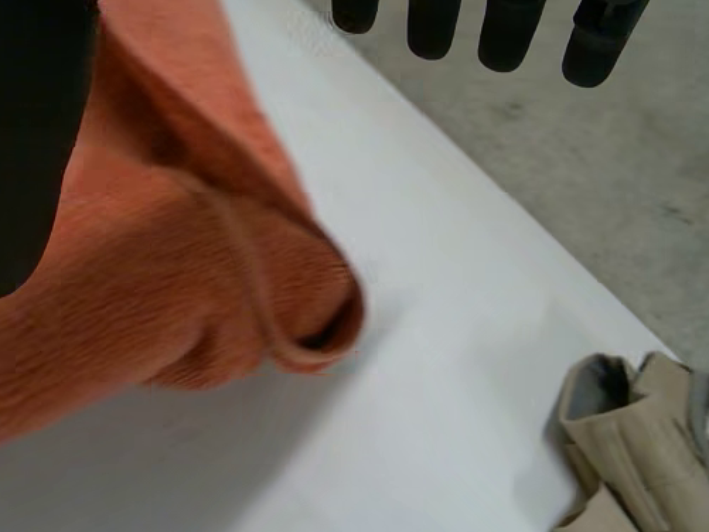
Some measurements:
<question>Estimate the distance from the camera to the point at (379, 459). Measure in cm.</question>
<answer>23.1 centimeters.</answer>
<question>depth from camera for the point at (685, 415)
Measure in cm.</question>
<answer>35.2 centimeters.</answer>
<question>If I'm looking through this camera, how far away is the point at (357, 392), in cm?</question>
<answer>25.0 centimeters.</answer>
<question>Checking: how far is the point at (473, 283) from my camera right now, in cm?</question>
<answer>41.5 centimeters.</answer>
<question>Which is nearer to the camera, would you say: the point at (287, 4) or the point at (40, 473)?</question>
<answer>The point at (40, 473).</answer>
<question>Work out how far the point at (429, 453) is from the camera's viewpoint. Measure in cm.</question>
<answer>25.3 centimeters.</answer>
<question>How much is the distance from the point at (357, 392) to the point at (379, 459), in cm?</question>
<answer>3.1 centimeters.</answer>
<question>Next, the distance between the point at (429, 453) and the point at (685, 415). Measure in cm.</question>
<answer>19.7 centimeters.</answer>
